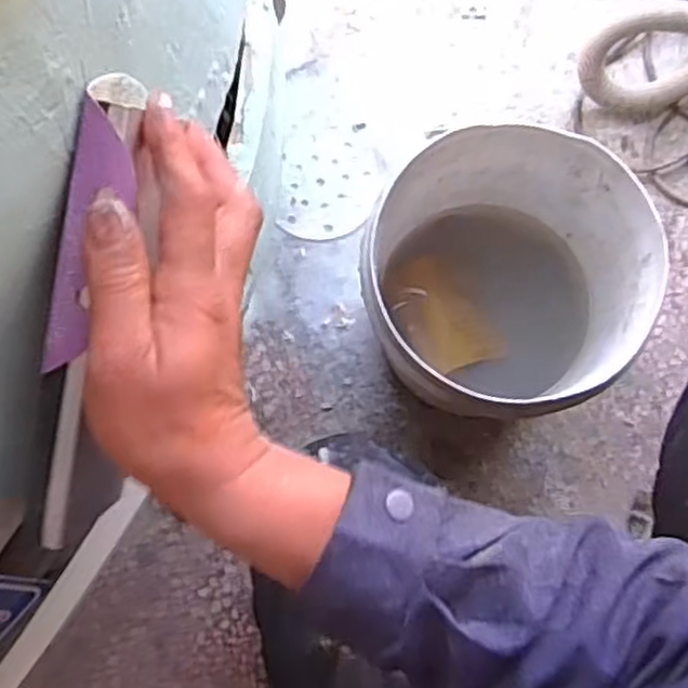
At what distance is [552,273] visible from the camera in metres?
0.91

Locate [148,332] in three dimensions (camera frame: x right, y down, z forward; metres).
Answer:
(-0.083, -0.005, 0.330)

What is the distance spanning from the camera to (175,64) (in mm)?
413

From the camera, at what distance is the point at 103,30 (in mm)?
337

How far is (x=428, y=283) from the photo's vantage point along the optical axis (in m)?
0.89

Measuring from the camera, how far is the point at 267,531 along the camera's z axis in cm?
35.0

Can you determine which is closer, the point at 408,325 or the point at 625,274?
the point at 625,274

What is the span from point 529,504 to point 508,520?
20.66 inches

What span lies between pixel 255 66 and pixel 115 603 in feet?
2.00

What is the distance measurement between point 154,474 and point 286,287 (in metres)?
0.61

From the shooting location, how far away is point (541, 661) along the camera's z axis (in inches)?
13.32

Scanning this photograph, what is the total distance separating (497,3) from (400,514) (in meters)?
0.84

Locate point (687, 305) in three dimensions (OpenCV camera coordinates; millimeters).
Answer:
(415, -46, 926)

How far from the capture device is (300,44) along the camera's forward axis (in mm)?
991

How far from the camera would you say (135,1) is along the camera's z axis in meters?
0.36

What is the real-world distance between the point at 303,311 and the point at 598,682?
2.131 feet

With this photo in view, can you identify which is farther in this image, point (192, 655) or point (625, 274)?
point (192, 655)

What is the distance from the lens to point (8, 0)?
10.96 inches

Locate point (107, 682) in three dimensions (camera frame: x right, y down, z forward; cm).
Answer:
(-26.0, 37.2, 85.8)

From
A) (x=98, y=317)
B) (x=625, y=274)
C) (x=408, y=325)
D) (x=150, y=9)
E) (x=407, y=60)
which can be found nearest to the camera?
(x=98, y=317)

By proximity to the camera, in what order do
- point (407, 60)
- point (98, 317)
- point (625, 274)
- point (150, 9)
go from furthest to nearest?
point (407, 60), point (625, 274), point (150, 9), point (98, 317)

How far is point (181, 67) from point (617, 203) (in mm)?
455

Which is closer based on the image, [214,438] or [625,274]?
[214,438]
